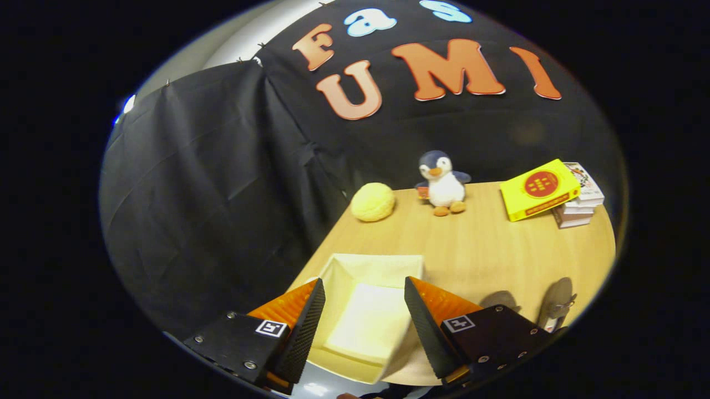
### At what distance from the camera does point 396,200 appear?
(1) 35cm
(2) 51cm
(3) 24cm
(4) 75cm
(4) 75cm

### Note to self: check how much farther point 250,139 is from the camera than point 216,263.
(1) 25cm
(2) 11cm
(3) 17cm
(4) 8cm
(3) 17cm

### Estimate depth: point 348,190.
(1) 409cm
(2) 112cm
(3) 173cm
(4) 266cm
(2) 112cm

